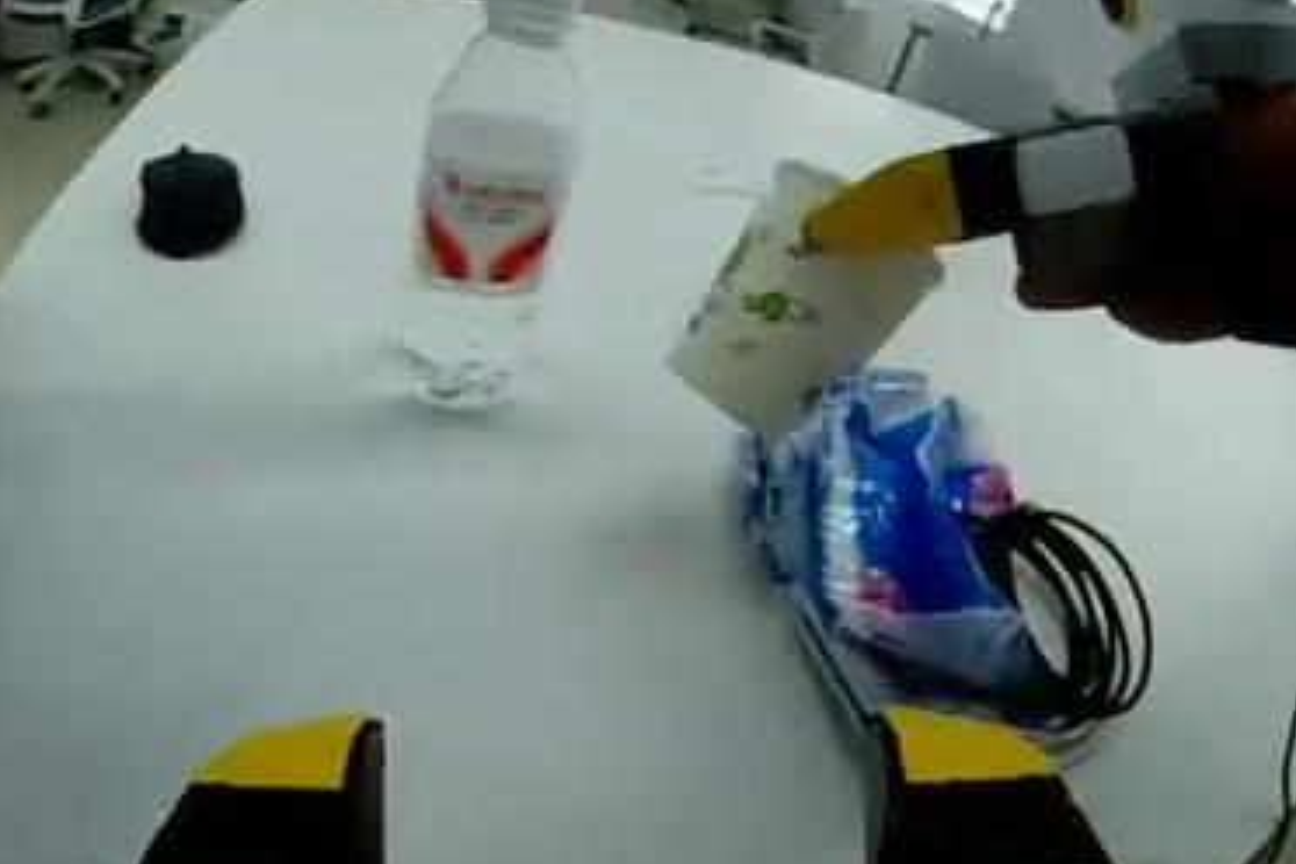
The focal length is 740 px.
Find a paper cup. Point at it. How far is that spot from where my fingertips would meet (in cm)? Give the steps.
Where the fingertips would meet: pixel (609, 684), depth ~ 12.4 cm
Paper cup: pixel (789, 318), depth ~ 22.7 cm
Forward = object depth - fingertip depth = 22.7 - 12.4 = 10.3 cm
Right of the fingertips ~ 5.4 cm
Down from the fingertips ~ -7.6 cm
Straight-line distance = sqrt(forward**2 + right**2 + down**2) = sqrt(10.3**2 + 5.4**2 + (-7.6)**2) = 13.9 cm
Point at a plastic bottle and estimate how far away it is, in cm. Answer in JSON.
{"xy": [510, 109], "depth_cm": 22.7}
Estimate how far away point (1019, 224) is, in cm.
17.1
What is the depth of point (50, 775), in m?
0.143
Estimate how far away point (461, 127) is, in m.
0.228
